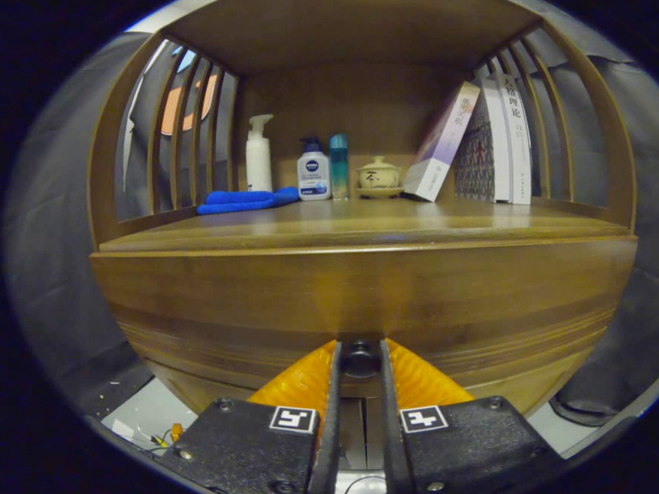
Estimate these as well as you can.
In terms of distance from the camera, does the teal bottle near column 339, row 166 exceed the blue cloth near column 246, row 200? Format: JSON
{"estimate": true}
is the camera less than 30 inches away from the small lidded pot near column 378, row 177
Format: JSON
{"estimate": true}
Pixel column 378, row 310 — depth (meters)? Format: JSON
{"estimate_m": 0.13}
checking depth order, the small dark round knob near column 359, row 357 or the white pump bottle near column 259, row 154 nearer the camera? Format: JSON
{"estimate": "small dark round knob"}
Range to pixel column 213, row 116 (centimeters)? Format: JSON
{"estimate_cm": 35}
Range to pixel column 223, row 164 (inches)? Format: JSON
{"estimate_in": 17}
